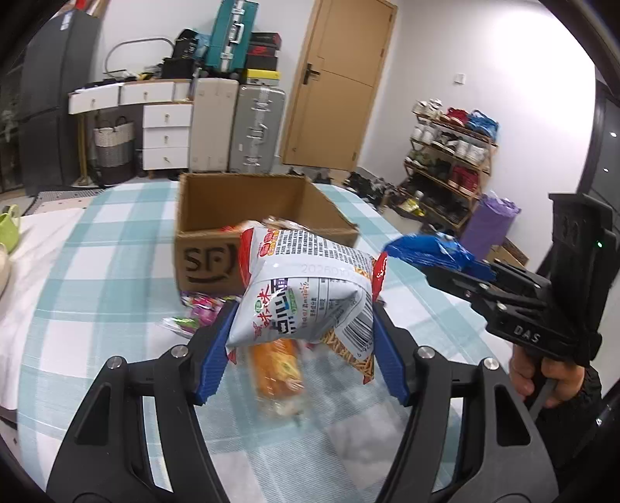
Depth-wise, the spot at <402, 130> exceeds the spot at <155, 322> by 9 feet.
